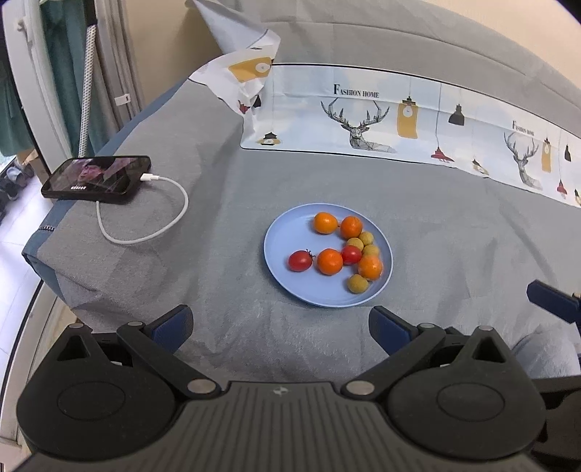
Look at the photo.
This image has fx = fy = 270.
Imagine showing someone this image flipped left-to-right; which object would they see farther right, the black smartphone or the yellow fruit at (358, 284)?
the black smartphone
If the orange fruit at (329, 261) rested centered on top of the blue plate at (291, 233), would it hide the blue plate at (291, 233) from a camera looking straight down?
no
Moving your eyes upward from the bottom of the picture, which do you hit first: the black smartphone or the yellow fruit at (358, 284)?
the yellow fruit
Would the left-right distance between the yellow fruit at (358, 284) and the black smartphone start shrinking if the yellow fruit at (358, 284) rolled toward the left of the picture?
yes
